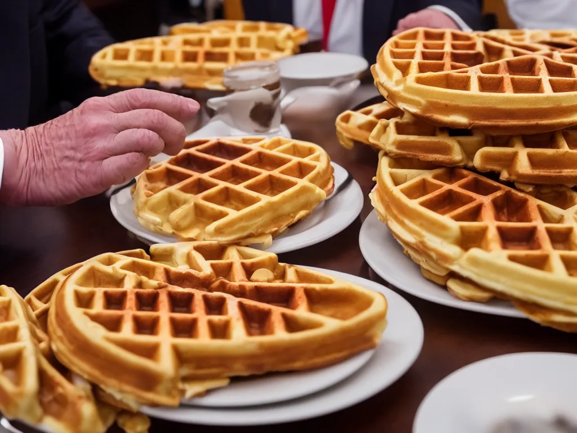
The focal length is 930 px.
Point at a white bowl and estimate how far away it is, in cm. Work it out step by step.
Pixel: (319, 69)
Opposite edges: (281, 73), (367, 63)
Size in pixels = sqrt((367 - 281)^2 + (73 - 63)^2) = 87 px
Actual size: about 12.0 cm
Depth = focal length * actual size / size in pixels = 930 * 12.0 / 87 = 128.3 cm
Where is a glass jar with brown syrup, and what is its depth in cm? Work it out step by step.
Pixel: (251, 97)
Opposite edges: (251, 62), (251, 132)
Size in pixels = 132 - 62 = 70 px
Actual size: about 8.7 cm
Depth = focal length * actual size / size in pixels = 930 * 8.7 / 70 = 115.6 cm
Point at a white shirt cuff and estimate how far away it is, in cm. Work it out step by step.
Pixel: (452, 16)
Opposite edges: (433, 4), (472, 29)
Size in pixels = sqrt((472 - 433)^2 + (29 - 4)^2) = 46 px
Actual size: about 6.8 cm
Depth = focal length * actual size / size in pixels = 930 * 6.8 / 46 = 137.5 cm
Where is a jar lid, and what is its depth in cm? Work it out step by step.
Pixel: (251, 75)
Opposite edges: (222, 78), (279, 71)
Size in pixels = sqrt((279 - 222)^2 + (78 - 71)^2) = 57 px
Actual size: about 7.1 cm
Depth = focal length * actual size / size in pixels = 930 * 7.1 / 57 = 115.8 cm
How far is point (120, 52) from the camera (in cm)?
133.6
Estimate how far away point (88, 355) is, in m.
0.736
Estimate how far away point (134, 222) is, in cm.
94.6
